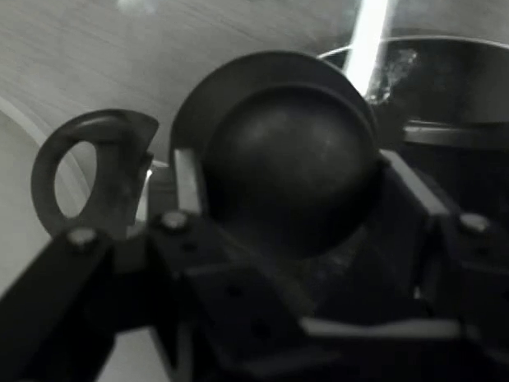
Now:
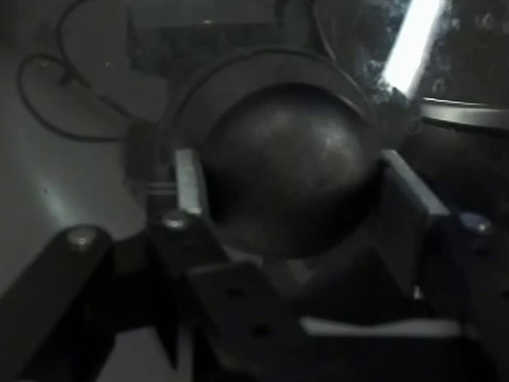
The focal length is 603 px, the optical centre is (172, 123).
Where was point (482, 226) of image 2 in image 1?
on the gripper
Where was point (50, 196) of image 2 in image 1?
hidden
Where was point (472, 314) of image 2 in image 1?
on the gripper
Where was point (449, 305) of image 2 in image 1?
on the gripper
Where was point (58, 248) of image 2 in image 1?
on the gripper
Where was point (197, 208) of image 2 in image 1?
on the gripper
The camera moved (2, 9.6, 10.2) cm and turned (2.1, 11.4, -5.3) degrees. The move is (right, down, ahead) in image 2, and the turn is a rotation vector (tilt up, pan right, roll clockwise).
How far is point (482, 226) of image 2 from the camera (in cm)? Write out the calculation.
In image 1: it moves with the camera, so can't triangulate
Estimated depth ≈ 12.5 cm
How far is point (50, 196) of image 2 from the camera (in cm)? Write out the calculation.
In image 1: hidden, so can't triangulate
Estimated depth ≈ 21.0 cm
